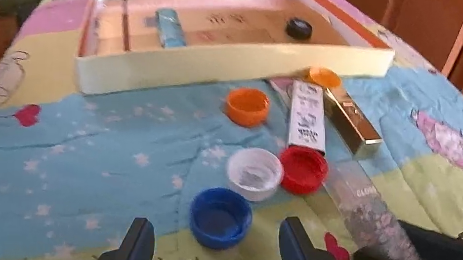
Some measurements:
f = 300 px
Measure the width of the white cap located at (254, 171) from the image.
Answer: 3.2 cm
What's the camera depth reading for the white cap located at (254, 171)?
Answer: 16.8 cm
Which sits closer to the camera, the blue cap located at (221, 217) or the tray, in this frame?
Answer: the blue cap
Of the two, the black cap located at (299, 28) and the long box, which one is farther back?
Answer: the black cap
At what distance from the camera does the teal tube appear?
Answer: 26.8 cm
